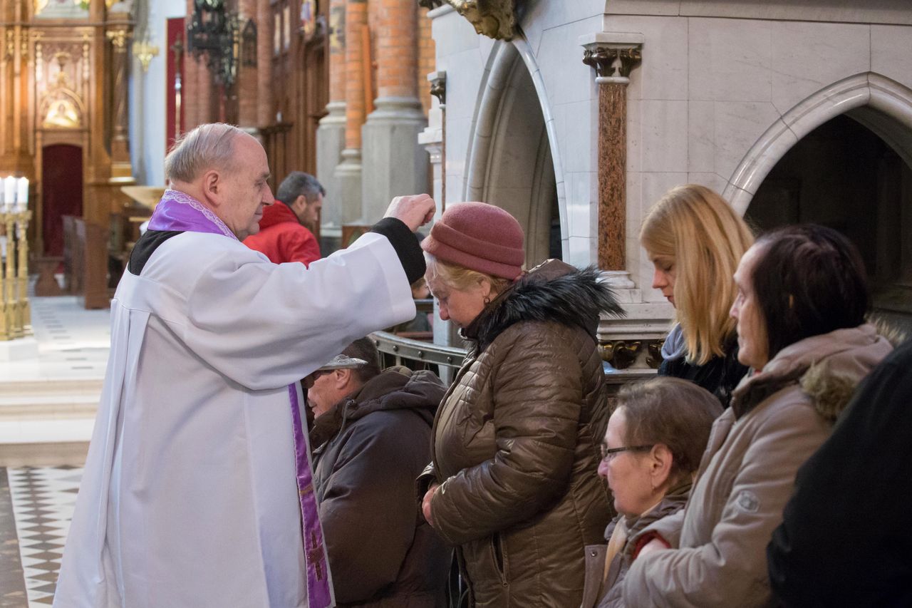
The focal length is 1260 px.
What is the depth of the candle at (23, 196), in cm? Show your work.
Edge pixels: (23, 176), (22, 211)
Real size ~ 32.8 cm
Size in the image = sqrt((23 - 22)**2 + (211 - 176)**2) = 35 px
Distance = focal length * real size / size in the image = 1260 * 32.8 / 35 = 1180.8 cm
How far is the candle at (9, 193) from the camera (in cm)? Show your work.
Edge pixels: (8, 176), (8, 211)
Real size ~ 33.3 cm
Size in the image = 211 - 176 = 35 px
Distance = focal length * real size / size in the image = 1260 * 33.3 / 35 = 1198.8 cm
